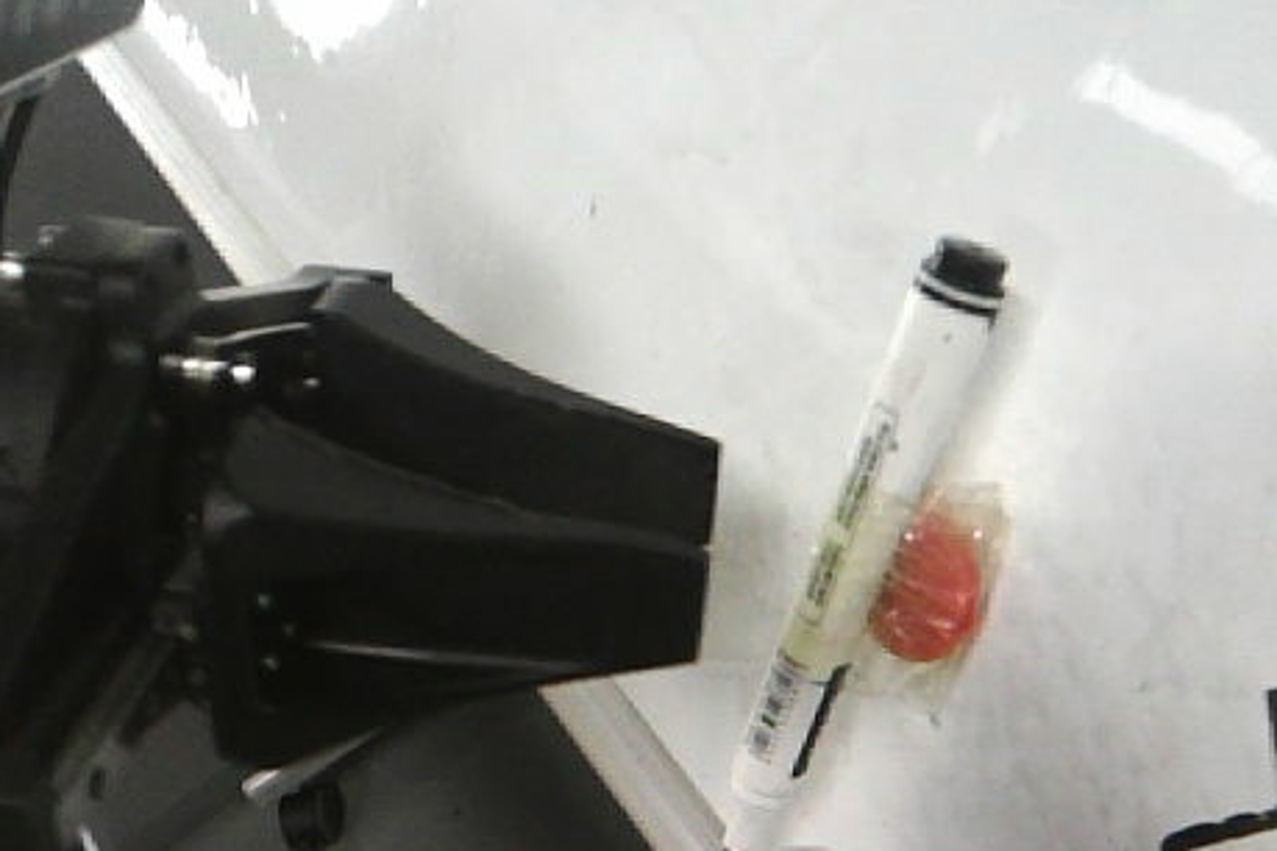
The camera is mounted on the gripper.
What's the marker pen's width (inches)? 0.5
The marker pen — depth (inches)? 9.2
